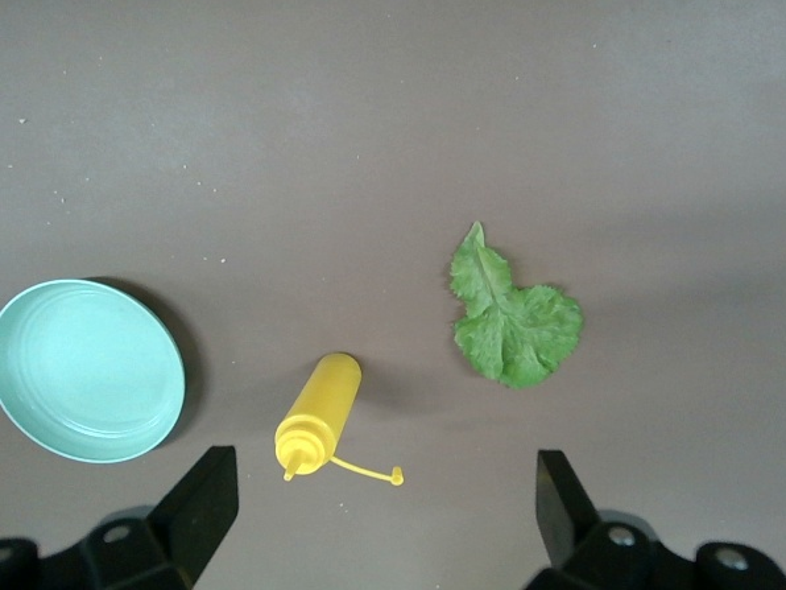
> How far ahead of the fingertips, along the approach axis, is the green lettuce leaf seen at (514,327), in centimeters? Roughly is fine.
The axial distance from the jaws to the green lettuce leaf seen at (514,327) is 34 centimeters.
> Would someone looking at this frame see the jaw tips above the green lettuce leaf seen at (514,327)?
No.
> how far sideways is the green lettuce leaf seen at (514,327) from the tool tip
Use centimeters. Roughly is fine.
Lining my fingers up with the green lettuce leaf seen at (514,327) takes a sideways move of 10 centimeters right.
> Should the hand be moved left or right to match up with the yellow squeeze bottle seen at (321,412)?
In the photo, the yellow squeeze bottle seen at (321,412) is found to the left of the gripper.
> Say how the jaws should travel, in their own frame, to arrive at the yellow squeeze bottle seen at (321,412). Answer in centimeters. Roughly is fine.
The TCP reaches the yellow squeeze bottle seen at (321,412) after a tool-frame translation of 7 centimeters left, 8 centimeters down and 23 centimeters forward.
